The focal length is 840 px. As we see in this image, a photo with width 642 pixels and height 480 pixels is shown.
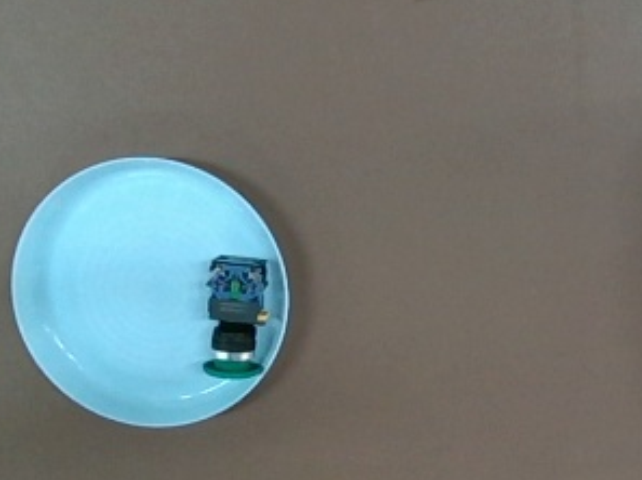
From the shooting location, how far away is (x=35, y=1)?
57.2 centimetres

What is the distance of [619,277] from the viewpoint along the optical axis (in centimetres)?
55.2

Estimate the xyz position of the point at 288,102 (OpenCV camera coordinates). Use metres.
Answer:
(-0.020, -0.091, 0.562)

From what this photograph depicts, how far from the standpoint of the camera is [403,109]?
0.553 m

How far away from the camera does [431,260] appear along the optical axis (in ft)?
1.858

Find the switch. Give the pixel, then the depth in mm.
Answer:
[241, 314], 554 mm

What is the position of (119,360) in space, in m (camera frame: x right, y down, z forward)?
(-0.138, 0.084, 0.601)

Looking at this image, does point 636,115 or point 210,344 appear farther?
point 210,344

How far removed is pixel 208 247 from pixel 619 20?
31.1 centimetres

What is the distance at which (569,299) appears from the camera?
55.9 cm

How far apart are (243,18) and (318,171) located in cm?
11.0

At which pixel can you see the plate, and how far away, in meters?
(113, 292), 0.594 meters

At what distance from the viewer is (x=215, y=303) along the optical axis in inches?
21.84

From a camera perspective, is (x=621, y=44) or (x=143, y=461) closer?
(x=621, y=44)

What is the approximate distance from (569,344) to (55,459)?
37.5 cm

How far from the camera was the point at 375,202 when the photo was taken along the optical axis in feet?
1.854

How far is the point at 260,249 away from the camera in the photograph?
575 mm

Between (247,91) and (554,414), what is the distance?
305 millimetres
